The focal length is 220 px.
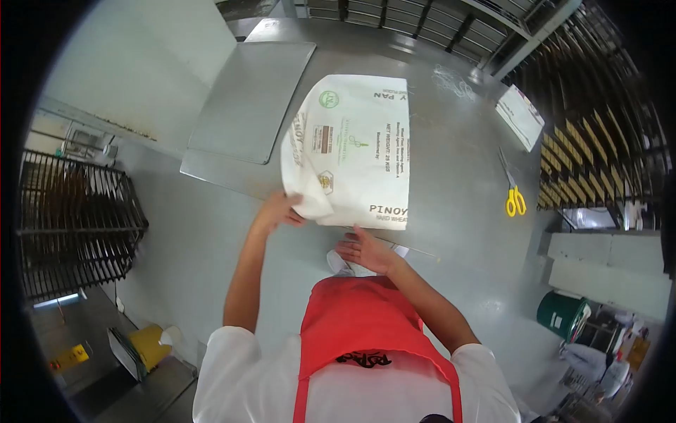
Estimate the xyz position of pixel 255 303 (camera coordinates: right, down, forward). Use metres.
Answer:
(-0.197, 0.165, 0.401)

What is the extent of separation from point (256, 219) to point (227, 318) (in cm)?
21.6

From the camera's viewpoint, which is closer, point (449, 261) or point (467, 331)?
point (467, 331)

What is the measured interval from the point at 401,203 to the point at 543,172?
123.2cm

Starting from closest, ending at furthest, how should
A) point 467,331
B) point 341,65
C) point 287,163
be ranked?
1. point 467,331
2. point 287,163
3. point 341,65

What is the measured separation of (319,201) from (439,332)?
0.396m

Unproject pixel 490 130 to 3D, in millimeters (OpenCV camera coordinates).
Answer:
(461, -307, 546)

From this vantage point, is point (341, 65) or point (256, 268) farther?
point (341, 65)

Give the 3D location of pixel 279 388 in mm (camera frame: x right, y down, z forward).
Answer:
(-79, 188, 185)

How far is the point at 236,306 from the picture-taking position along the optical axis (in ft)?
1.211

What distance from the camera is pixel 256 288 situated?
407 mm

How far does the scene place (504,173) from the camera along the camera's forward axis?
546 millimetres

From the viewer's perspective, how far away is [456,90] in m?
0.542

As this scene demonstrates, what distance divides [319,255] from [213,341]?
44.14 inches

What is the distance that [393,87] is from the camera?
538mm

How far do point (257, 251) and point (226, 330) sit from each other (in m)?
0.172

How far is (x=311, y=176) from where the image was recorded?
0.503 metres

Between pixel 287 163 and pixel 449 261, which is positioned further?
pixel 449 261

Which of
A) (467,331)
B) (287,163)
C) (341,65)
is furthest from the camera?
(341,65)

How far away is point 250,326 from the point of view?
37.8cm

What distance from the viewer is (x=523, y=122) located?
1.771 feet

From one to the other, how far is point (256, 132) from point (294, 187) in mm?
229

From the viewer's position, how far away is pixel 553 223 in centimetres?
129.2
